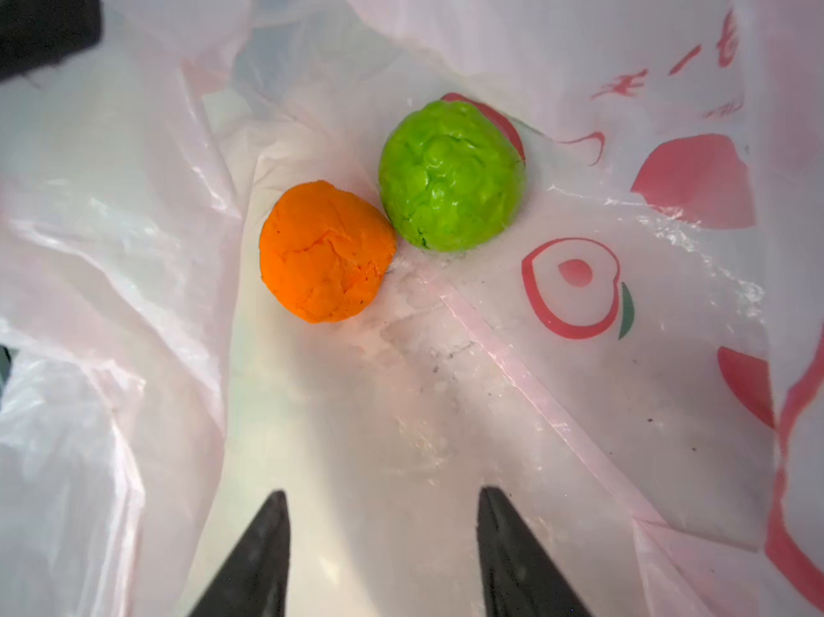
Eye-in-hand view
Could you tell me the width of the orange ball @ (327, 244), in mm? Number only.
66
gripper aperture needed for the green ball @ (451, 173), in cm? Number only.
6.7
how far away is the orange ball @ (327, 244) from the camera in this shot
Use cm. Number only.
20.9
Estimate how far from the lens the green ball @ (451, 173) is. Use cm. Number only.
19.7
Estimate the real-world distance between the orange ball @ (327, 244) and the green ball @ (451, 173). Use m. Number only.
0.067
